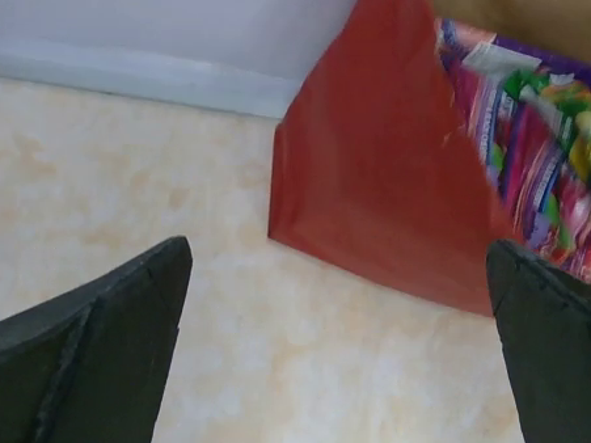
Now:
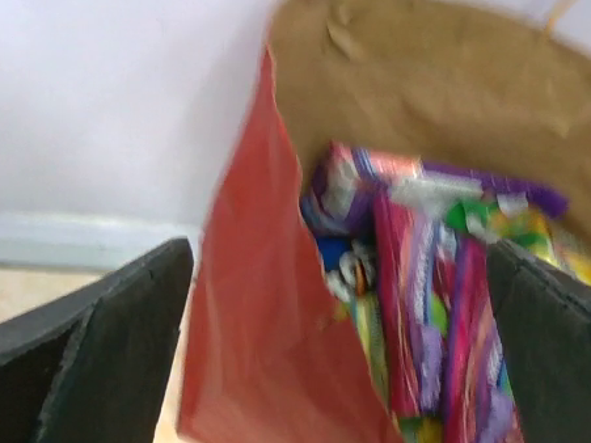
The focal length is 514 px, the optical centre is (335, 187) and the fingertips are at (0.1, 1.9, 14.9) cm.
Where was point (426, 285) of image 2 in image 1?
[489, 135]
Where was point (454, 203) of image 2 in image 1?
[512, 74]
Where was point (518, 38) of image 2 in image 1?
out of view
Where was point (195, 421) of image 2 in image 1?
[297, 225]
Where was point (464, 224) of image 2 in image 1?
[518, 93]
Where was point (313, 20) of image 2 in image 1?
out of view
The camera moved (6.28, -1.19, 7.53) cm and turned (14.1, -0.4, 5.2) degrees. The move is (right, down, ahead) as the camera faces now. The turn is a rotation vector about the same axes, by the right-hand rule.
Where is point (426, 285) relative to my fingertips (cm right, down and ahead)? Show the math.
Same point in image 1: (489, 135)
Lens distortion: small
Without the rotation = (489, 135) rotated by (-14.1, 0.4, -5.2) degrees = (494, 248)
Disparity in x = 494 - 426 = 68 px
Pixels from centre = 494 - 335 = 159 px
Depth = (focal length * move right - pixels from centre * move ahead) / disparity = (514 * 6.28 - 159 * 7.53) / 68 = (3227.92 - 1197.27) / 68 = 2030.65 / 68 = 29.9 cm
Right of the camera = (x - centre x) * depth / focal length = (426 - 335) * 29.9 / 514 = 5.3 cm
Down from the camera = (y - centre y) * depth / focal length = (285 - 187) * 29.9 / 514 = 5.7 cm
Offset = (right, down, depth) - fingertips = (5.3, 5.7, 29.9) - (0.1, 1.9, 14.9) = (5.2, 3.8, 15.0) cm
Between the fingers? no
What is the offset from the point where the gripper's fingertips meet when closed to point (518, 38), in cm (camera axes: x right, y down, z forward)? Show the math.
Same point in image 1: out of view, so can't triangulate
Depth by eye: about 26.7 cm
Right of the camera = (x - centre x) * depth / focal length = (518 - 335) * 26.7 / 514 = 9.5 cm
Down from the camera = (y - centre y) * depth / focal length = (38 - 187) * 26.7 / 514 = -7.7 cm
Offset = (right, down, depth) - fingertips = (9.5, -7.7, 26.7) - (0.1, 1.9, 14.9) = (9.4, -9.6, 11.8) cm
Between the fingers? no
